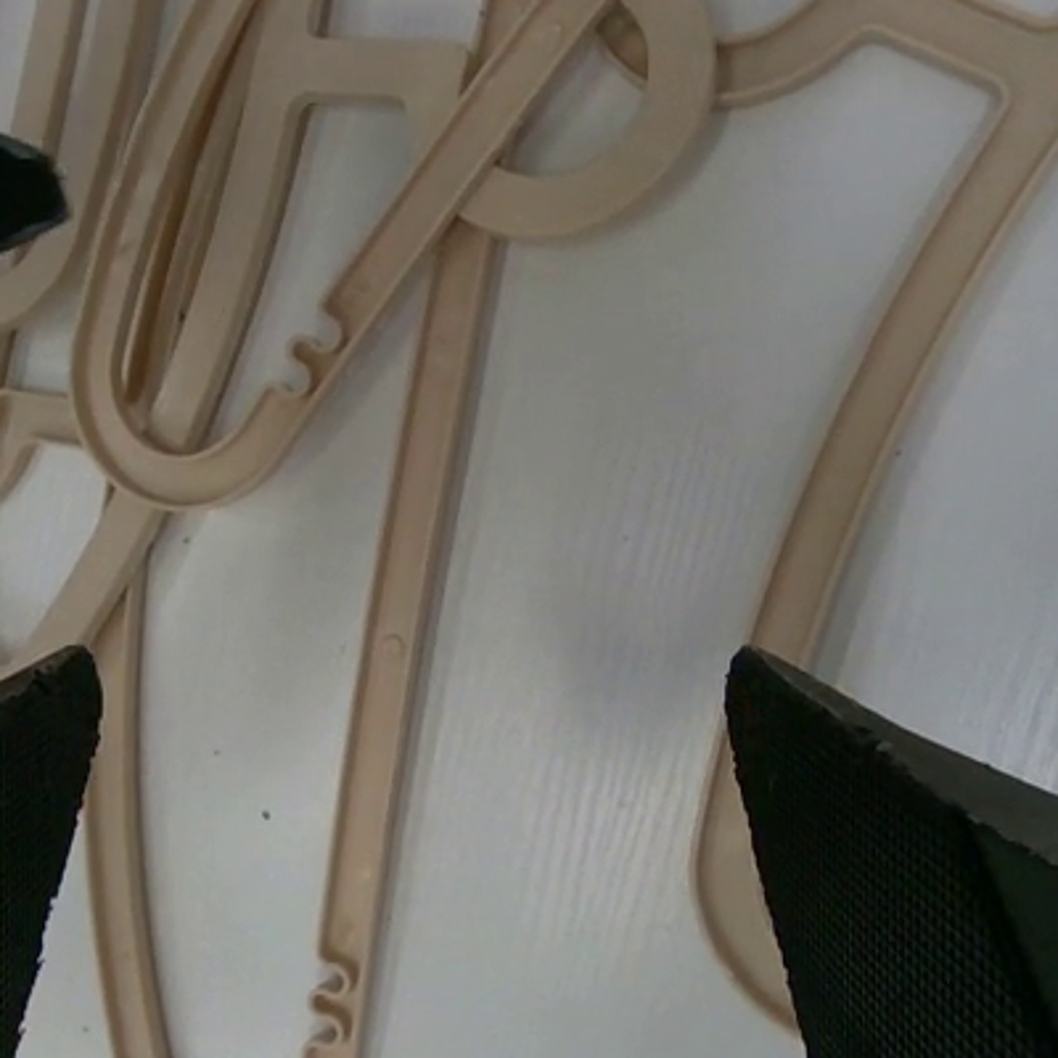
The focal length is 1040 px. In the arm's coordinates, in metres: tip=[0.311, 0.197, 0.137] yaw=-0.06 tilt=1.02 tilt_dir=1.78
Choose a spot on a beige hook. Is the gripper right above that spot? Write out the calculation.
Beige hook: at (1048, 70)
Where the gripper would land: (602, 650)
Offset right in the picture ≈ 0.103 m
Offset up in the picture ≈ 0.129 m
Picture right, in the arm's axes = (cos(yaw), sin(yaw)) = (cos(-0.06), sin(-0.06)) = (0.998, -0.060)
Picture up, in the arm's axes = (-sin(yaw), cos(yaw)) = (0.060, 0.998)
Move = offset right * picture right + offset up * picture up = 0.103 * (0.998, -0.060) + 0.129 * (0.060, 0.998) = (0.111, 0.123) m
Goal = tip + move = (0.311, 0.197) + (0.111, 0.123) = (0.422, 0.320) m
Distance to move = sqrt(0.111^2 + 0.123^2) = 0.166 m
Lined up (within 0.02 m)? 0.166 >= 0.02, so no
